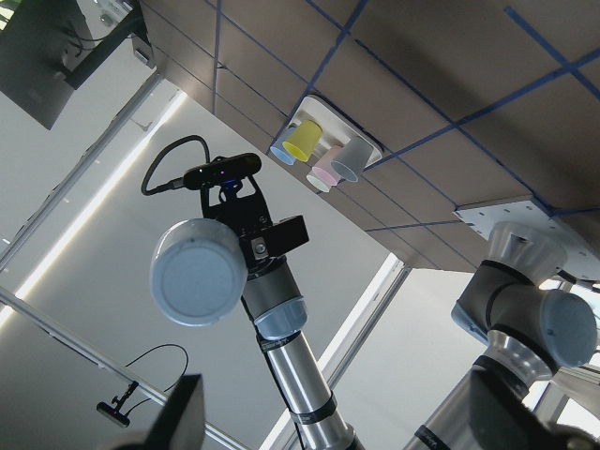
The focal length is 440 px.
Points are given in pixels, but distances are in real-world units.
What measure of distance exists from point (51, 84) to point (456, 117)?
1.142 meters

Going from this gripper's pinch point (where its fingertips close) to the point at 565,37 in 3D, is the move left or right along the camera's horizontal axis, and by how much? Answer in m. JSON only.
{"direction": "right", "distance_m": 0.275}

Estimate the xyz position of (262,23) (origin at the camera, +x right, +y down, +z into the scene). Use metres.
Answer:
(-0.076, -0.386, 0.835)

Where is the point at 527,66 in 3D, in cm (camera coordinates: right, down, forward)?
(27.8, -19.6, 53.6)

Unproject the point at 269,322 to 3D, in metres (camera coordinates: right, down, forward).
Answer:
(-0.043, 0.131, 0.582)

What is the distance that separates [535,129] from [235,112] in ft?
3.259

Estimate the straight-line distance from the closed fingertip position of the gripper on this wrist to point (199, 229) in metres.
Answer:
0.173

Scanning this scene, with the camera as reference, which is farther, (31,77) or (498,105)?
(31,77)

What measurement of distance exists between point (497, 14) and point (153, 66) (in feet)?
4.316

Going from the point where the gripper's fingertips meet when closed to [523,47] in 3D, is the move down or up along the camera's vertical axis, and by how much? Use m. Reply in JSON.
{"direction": "up", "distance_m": 0.268}

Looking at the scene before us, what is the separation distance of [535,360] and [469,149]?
0.364 m

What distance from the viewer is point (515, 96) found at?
591mm

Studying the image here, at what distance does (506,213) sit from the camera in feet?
2.813

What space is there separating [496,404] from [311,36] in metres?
0.751

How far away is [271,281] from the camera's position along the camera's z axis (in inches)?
22.67

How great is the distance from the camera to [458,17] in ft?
1.759

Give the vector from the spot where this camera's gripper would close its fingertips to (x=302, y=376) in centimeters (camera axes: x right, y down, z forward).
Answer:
(-1.1, 18.5, 54.0)

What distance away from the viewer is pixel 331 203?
1637 millimetres

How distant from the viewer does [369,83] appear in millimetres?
785

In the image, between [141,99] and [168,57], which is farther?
[141,99]

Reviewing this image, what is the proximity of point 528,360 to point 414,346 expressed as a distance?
231.1 cm

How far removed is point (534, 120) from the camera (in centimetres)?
60.9

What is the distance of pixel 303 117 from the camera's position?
3.582 ft

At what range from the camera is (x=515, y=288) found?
0.782m

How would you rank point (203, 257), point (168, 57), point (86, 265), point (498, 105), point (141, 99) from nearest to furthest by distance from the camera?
point (203, 257) → point (498, 105) → point (168, 57) → point (141, 99) → point (86, 265)

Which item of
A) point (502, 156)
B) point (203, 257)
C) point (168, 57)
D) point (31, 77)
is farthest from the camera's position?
point (168, 57)

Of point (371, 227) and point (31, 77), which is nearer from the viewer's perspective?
point (31, 77)
